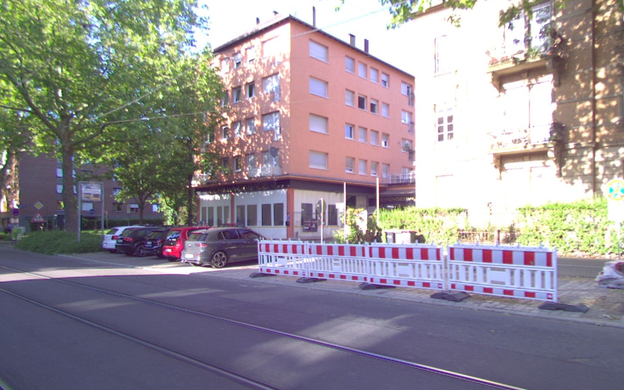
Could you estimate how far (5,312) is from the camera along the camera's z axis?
327 inches

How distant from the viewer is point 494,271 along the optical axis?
13093 mm

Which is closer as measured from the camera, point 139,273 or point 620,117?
point 139,273

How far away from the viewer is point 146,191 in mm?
43982

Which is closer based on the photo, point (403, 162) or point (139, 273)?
point (139, 273)

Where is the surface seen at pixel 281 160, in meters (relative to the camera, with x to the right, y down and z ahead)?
(-2.17, -2.51, 34.08)

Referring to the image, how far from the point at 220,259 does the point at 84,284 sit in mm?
5329

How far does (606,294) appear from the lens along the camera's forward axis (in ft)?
27.2

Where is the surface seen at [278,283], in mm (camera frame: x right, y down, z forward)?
(-921, 2375, 12602)

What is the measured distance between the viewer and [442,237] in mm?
20234

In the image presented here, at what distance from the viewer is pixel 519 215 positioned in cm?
1761

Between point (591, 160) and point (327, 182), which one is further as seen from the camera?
point (327, 182)

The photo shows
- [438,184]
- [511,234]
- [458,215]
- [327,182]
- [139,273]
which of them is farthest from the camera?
[327,182]

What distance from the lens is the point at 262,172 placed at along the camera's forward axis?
112 ft

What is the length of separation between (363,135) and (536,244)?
24.9 m

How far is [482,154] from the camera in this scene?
2220 cm

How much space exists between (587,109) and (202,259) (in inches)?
675

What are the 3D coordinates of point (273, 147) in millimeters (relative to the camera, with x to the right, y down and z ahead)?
(-2815, -3455, 34585)

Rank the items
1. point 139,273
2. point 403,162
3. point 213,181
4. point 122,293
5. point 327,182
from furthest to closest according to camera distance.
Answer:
point 403,162 > point 213,181 > point 327,182 > point 139,273 > point 122,293

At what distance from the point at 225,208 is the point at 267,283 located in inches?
1314

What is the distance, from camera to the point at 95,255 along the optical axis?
24.9 meters

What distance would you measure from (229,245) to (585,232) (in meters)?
13.2

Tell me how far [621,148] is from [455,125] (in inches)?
435
